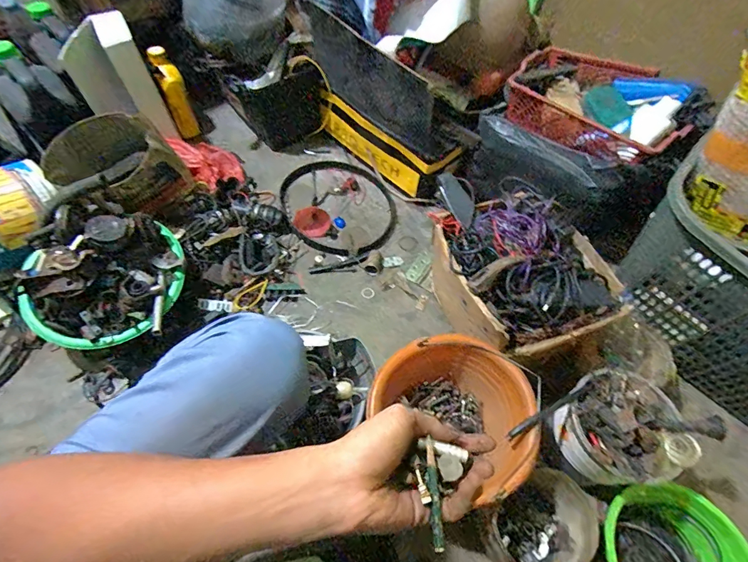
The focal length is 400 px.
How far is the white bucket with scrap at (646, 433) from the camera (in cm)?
65.0
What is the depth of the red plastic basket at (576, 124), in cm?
89.1
